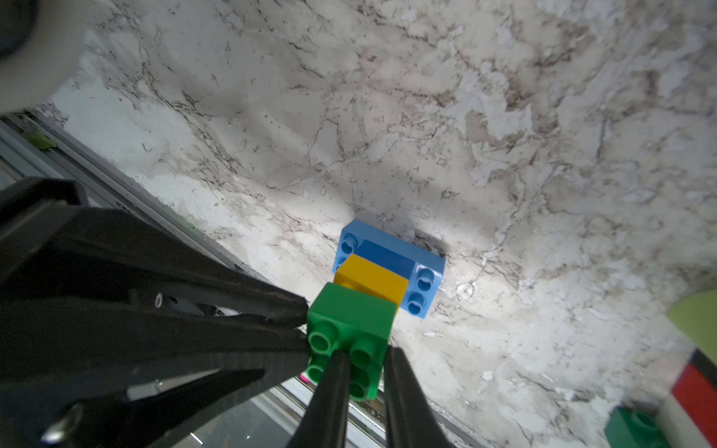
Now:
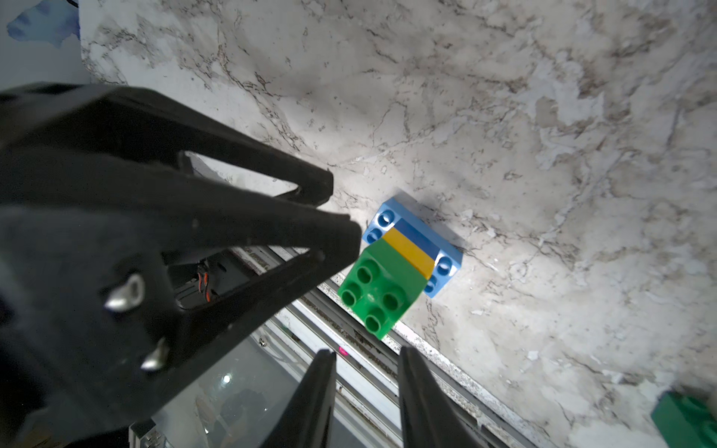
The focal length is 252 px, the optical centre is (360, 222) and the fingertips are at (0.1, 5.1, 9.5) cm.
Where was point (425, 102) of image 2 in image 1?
[355, 119]
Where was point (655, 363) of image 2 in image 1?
[604, 379]
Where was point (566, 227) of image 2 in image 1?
[507, 245]
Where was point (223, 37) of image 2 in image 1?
[146, 54]
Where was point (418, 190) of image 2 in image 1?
[358, 212]
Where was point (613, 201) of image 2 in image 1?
[550, 217]
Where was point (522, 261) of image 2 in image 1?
[467, 281]
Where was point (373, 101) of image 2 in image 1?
[304, 119]
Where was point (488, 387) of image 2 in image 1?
[448, 408]
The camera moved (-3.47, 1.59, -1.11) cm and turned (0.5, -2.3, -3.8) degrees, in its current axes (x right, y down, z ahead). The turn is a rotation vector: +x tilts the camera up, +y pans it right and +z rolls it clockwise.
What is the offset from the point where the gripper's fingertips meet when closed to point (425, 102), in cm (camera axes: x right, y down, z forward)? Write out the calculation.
Same point in image 1: (355, 119)
Lens distortion: small
With the camera's turn undone = (355, 119) rotated by (-0.5, 2.3, 3.8) degrees = (372, 122)
Shift in x = 372 - 425 = -53 px
Pixels from centre = 372 - 360 = 12 px
Depth = (focal length · move right - pixels from centre · move ahead) / shift = (252 · (-3.47) - 12 · (-1.11)) / (-53) = (-874.44 - (-13.32)) / (-53) = -861.12 / (-53) = 16.2 cm
Right of the camera ≈ 4.2 cm
Down from the camera ≈ -7.2 cm
From the fingertips = (right, down, depth) - fingertips = (4.2, -7.2, 16.2) - (0.1, 5.1, 9.5) = (4.1, -12.3, 6.7) cm
Would closing now pinch that exact spot? no
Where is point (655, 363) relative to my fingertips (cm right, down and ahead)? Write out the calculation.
Same point in image 1: (604, 379)
Lens distortion: small
With the camera's turn undone = (604, 379) rotated by (-0.5, 2.3, 3.8) degrees = (614, 405)
Shift in y = 405 - 363 = 42 px
Pixels from centre = 405 - 222 = 183 px
Depth = (focal length · move down - pixels from centre · move ahead) / shift = (252 · 1.59 - 183 · (-1.11)) / 42 = (400.68 - (-203.13)) / 42 = 603.81 / 42 = 14.4 cm
Right of the camera ≈ 17.0 cm
Down from the camera ≈ 7.6 cm
From the fingertips = (right, down, depth) - fingertips = (17.0, 7.6, 14.4) - (0.1, 5.1, 9.5) = (16.9, 2.5, 4.9) cm
Would closing now pinch that exact spot? no
